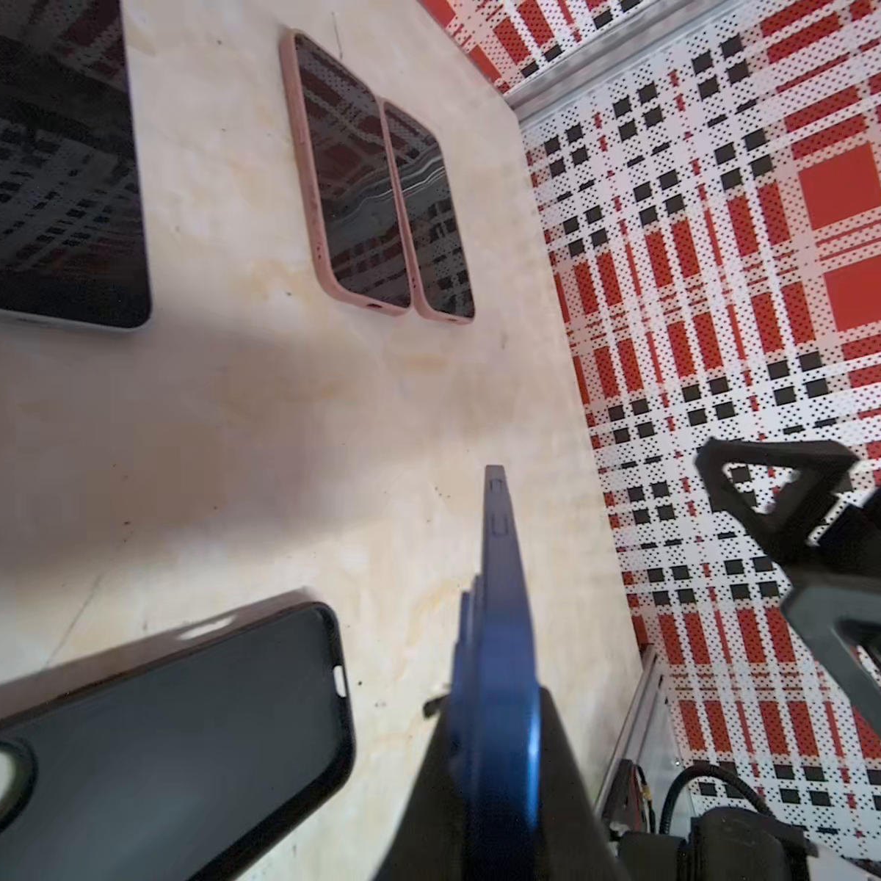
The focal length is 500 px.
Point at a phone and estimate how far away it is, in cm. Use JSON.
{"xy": [336, 117], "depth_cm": 29.8}
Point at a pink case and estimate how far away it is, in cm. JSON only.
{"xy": [332, 285], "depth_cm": 27.0}
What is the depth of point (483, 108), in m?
0.551
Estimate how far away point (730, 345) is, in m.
0.618
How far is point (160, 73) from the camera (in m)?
0.212
